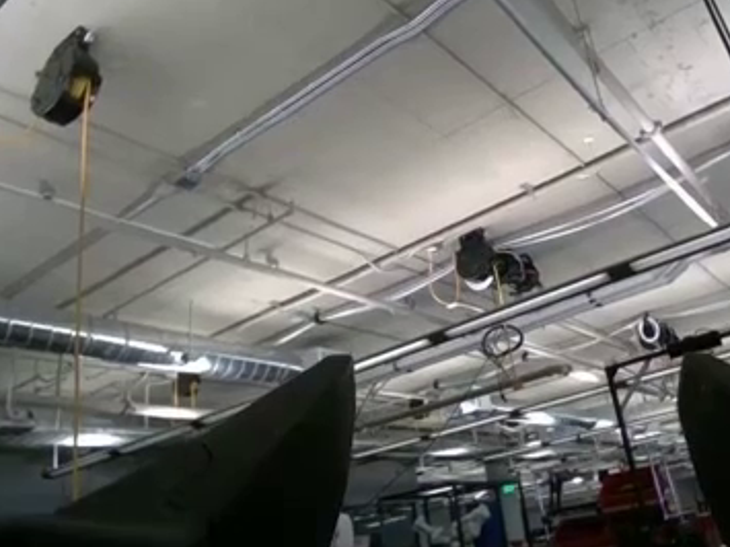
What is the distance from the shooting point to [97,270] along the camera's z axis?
383.8 cm

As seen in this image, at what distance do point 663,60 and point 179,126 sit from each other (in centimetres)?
206.9

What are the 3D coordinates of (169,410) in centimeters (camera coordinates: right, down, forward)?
(-133.6, 95.3, 486.2)

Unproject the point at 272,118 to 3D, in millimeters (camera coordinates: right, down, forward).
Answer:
(-361, -627, 2748)

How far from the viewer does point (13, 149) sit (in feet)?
9.32

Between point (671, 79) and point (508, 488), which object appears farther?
point (508, 488)

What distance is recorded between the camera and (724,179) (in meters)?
3.54

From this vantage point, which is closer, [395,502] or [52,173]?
[52,173]

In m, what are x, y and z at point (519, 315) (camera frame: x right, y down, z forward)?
(1.025, 0.277, 4.302)

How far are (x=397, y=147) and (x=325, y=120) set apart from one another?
390 millimetres

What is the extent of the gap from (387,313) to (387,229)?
1094mm

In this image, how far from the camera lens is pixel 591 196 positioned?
3589 mm

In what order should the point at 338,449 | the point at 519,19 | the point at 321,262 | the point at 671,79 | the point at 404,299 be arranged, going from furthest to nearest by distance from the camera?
the point at 404,299
the point at 321,262
the point at 671,79
the point at 519,19
the point at 338,449

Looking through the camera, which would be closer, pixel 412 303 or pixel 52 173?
pixel 52 173

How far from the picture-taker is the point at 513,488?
15.998 feet

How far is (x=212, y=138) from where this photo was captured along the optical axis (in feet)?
9.46

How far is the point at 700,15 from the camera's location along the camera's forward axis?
2536 millimetres

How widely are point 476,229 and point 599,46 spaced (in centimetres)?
137.4

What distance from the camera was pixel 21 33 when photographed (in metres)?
2.30

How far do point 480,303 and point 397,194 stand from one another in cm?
145.7

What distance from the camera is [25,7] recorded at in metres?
2.20

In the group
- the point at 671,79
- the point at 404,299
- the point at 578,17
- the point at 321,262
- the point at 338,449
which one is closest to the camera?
the point at 338,449

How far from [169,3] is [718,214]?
3.11 meters
